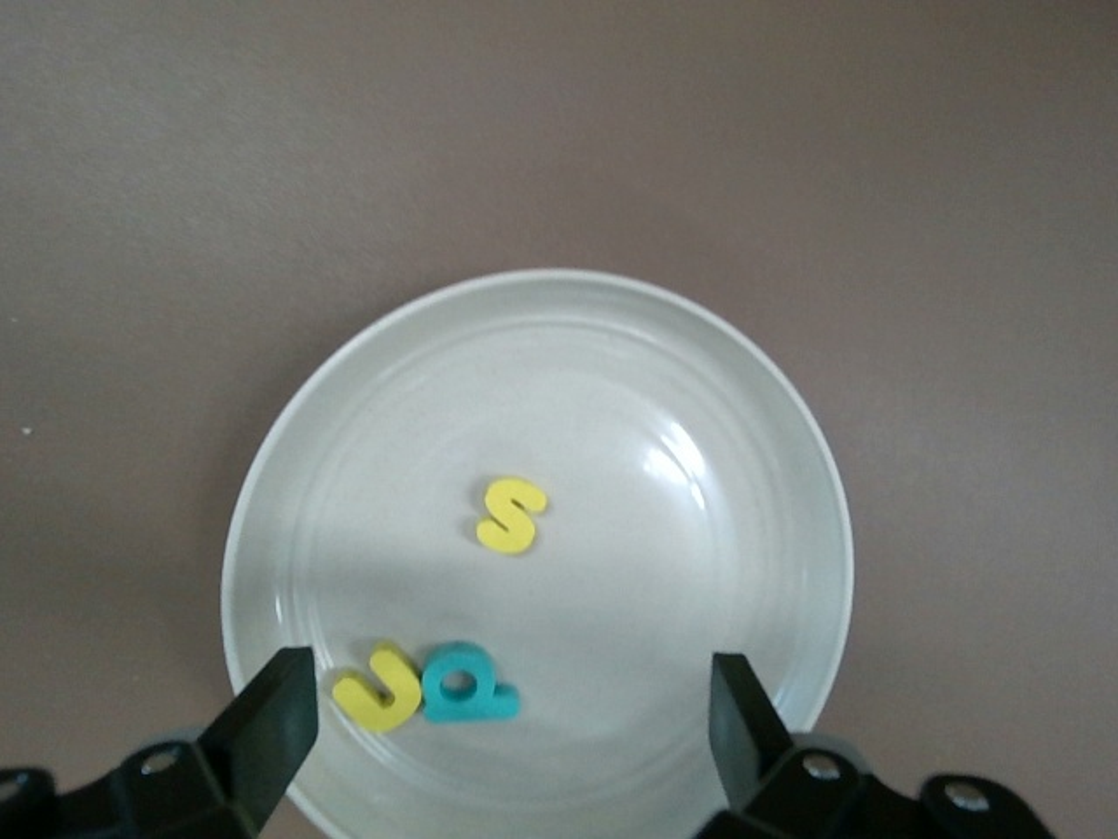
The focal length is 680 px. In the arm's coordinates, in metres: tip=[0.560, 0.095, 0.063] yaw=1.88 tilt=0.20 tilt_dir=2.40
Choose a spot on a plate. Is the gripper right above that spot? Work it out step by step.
Plate: at (692, 528)
Going straight down, the gripper lands at: (496, 596)
Error right in the image ≈ 0.069 m
Error up in the image ≈ 0.020 m
Image right, in the arm's axes = (cos(yaw), sin(yaw)) = (cos(1.88), sin(1.88)) = (-0.304, 0.953)
Image up, in the arm's axes = (-sin(yaw), cos(yaw)) = (-0.953, -0.304)
Move = error right * image right + error up * image up = 0.069 * (-0.304, 0.953) + 0.020 * (-0.953, -0.304) = (-0.040, 0.060) m
New position = tip + move = (0.560, 0.095) + (-0.040, 0.060) = (0.520, 0.155) m
Length of the move = sqrt((-0.040)^2 + 0.060^2) = 0.072 m
Lined up (within 0.02 m)? 0.072 >= 0.02, so no
